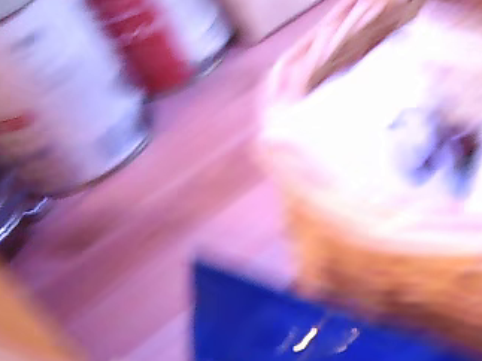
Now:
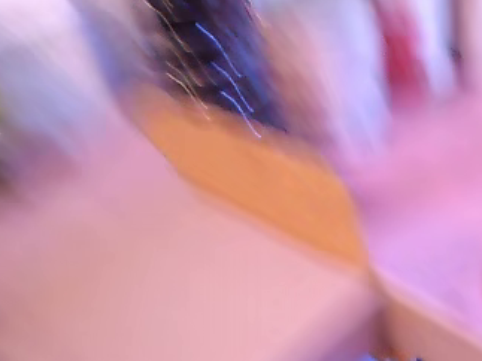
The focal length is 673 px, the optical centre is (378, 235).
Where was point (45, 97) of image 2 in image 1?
out of view
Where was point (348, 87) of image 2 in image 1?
[78, 118]
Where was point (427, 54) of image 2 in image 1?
[193, 48]
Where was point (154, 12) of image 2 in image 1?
out of view
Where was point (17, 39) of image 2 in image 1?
out of view
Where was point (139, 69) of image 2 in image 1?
out of view
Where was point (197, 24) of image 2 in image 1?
out of view
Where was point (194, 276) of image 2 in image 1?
out of view
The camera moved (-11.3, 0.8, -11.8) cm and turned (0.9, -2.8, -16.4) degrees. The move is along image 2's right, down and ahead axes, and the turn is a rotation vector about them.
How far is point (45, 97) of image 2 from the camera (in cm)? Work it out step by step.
Match in image 1: out of view, so can't triangulate
Depth by eye ~ 48.7 cm
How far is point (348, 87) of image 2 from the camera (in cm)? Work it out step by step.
Match in image 1: (78, 118)
Lens distortion: small
Without the rotation = (78, 118) rotated by (-0.9, 2.8, 16.4) degrees = (159, 57)
Shift in x = 159 - 348 = -189 px
Pixels from centre = 159 - 378 = -219 px
Depth = (focal length * move right - pixels from centre * move ahead) / shift = (673 * (-11.3) - (-219) * (-11.8)) / (-189) = (-7604.9 - 2584.2) / (-189) = -10189.1 / (-189) = 53.9 cm
